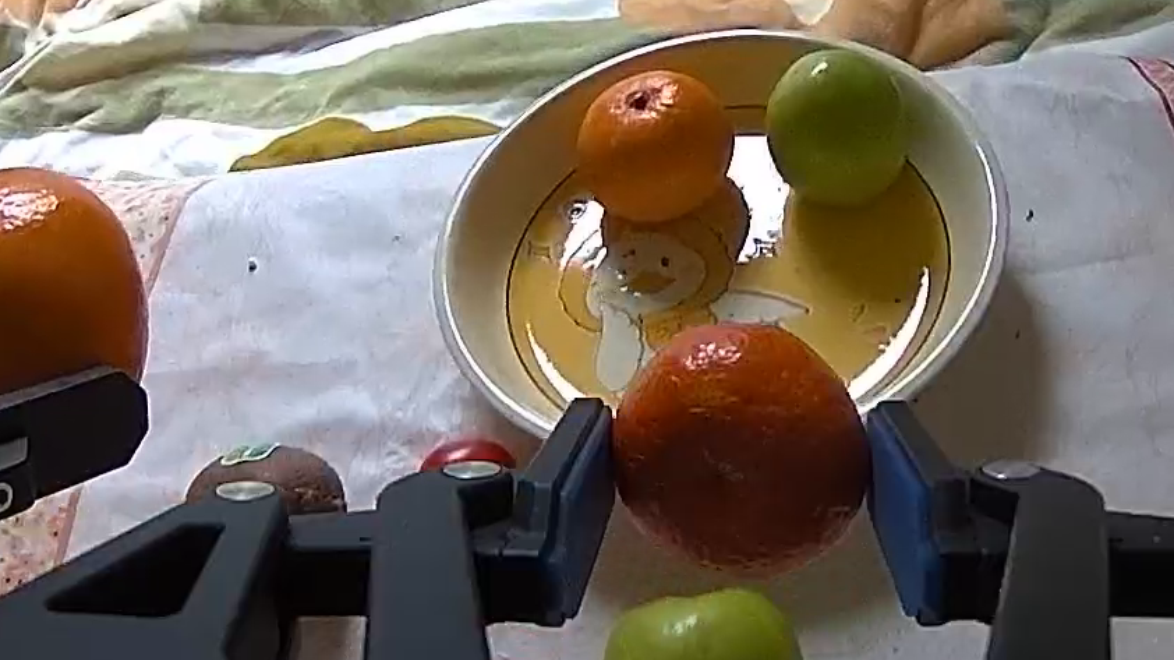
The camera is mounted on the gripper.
**Would lifting the white cloth seen at (1164, 282) straight up in the picture leave it on the left side of the image?**
No.

**Suppose a sheet of paper hides the photo's right half. Would most of the white cloth seen at (1164, 282) be hidden?**
Yes.

**Which direction of camera yaw, left or right, would take the yellow bowl seen at (962, 156) farther from the middle of the image?**
Left.

**If this photo were converted to a disparity image with closer points shown lighter, which would be lighter, the small tangerine seen at (739, 445) or the green fruit seen at (837, 124)?**
The small tangerine.

